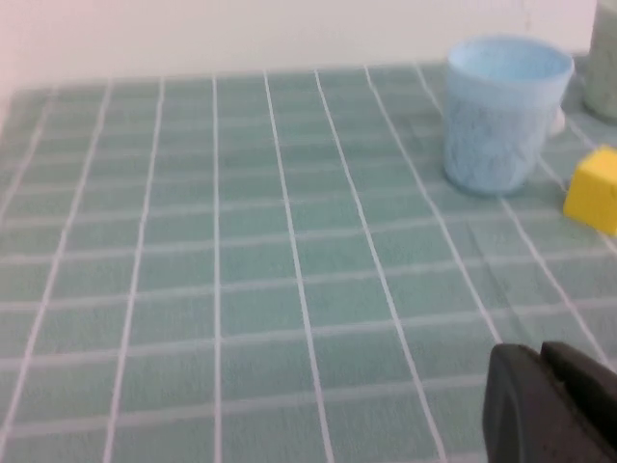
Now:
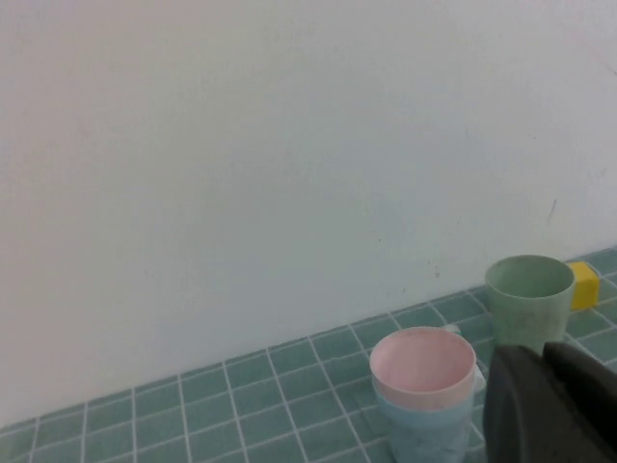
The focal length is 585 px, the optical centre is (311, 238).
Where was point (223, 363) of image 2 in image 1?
[264, 71]
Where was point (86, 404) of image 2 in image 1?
[109, 80]
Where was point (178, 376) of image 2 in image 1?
[213, 74]
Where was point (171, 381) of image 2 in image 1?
[205, 77]
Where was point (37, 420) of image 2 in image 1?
[54, 84]
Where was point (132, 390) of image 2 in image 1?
[161, 77]
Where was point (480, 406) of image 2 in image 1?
[552, 149]
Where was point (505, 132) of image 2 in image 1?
out of view
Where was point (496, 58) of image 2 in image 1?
out of view
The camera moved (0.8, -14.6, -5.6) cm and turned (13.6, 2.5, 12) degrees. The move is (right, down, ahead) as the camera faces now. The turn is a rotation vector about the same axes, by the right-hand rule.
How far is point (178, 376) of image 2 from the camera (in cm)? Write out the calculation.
Match in image 1: (213, 74)
Lens distortion: small
With the camera's turn undone = (213, 74) rotated by (-13.6, -2.5, -12) degrees = (173, 241)
Shift in y = 241 - 376 = -135 px
Pixels from centre = 241 - 238 = 3 px
Depth = (focal length * move down - pixels from centre * move ahead) / shift = (585 * (-14.6) - 3 * (-5.6)) / (-135) = (-8541 - (-16.8)) / (-135) = -8524.2 / (-135) = 63.1 cm
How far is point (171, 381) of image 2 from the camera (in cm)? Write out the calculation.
Match in image 1: (205, 77)
Lens distortion: small
With the camera's turn undone = (205, 77) rotated by (-13.6, -2.5, -12) degrees = (166, 245)
Shift in y = 245 - 381 = -136 px
Pixels from centre = 245 - 238 = 7 px
Depth = (focal length * move down - pixels from centre * move ahead) / shift = (585 * (-14.6) - 7 * (-5.6)) / (-136) = (-8541 - (-39.2)) / (-136) = -8501.8 / (-136) = 62.5 cm
